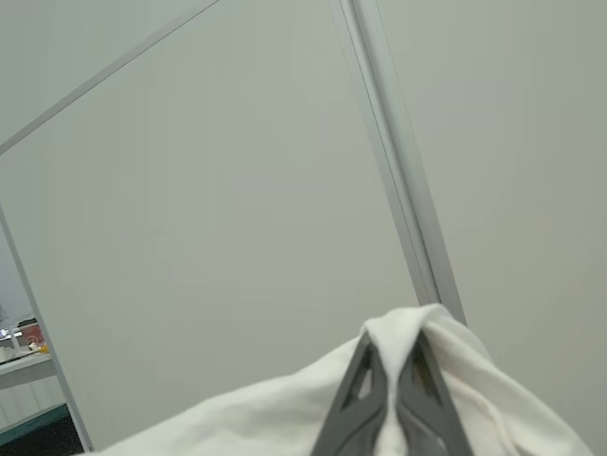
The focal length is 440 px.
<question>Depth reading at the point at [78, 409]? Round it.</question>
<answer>It's about 112 cm away.</answer>
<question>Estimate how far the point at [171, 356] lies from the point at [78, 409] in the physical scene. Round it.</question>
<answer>About 34 cm, straight-line.</answer>
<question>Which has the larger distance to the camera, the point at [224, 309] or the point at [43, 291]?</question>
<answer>The point at [43, 291] is the farther one.</answer>
